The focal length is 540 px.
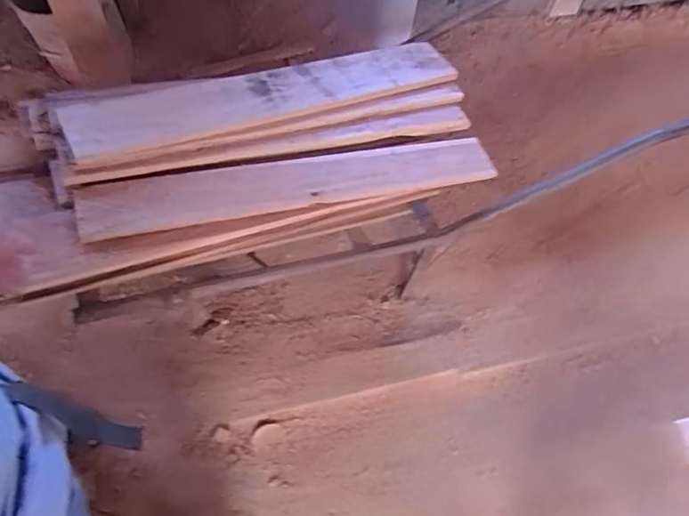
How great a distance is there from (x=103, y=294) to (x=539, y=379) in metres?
1.115

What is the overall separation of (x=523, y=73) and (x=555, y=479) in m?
1.428

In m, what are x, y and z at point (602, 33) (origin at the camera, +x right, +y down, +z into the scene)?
(1.076, -0.938, 2.243)

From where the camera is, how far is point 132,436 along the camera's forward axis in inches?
28.05

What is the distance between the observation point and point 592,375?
1475 millimetres

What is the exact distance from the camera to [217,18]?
7.027ft

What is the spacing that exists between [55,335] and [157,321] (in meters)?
0.254

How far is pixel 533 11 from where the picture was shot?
2.154m

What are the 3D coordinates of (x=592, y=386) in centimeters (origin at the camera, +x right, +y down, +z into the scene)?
(67.3, 34.9, 145.9)

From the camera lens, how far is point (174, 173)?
1034mm

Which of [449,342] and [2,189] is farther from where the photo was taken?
[449,342]

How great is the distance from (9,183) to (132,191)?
256mm

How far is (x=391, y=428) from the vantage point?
54.84 inches

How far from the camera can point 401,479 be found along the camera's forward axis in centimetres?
135.1

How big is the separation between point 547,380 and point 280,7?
5.457 feet

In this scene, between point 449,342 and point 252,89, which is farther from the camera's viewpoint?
point 449,342

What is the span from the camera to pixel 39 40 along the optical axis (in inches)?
66.86

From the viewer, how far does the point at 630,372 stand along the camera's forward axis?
148.7 cm

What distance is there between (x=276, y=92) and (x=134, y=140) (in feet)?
1.054

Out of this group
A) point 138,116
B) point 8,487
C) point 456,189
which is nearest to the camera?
point 8,487

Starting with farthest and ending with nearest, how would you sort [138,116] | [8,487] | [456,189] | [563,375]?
[456,189], [563,375], [138,116], [8,487]

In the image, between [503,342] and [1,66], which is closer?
[503,342]

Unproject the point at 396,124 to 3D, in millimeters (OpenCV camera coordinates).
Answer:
(120, -308, 1233)
